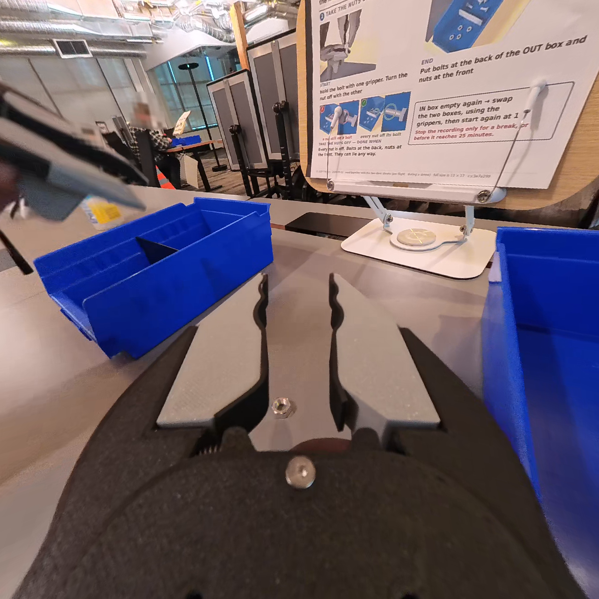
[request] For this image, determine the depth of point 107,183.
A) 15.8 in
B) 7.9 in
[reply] B)
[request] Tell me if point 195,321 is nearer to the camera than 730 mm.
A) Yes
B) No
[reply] A)
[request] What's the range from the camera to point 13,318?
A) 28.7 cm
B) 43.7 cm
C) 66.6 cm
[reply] B)
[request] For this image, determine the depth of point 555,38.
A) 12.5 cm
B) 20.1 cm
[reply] B)
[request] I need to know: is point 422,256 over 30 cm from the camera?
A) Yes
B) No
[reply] A)
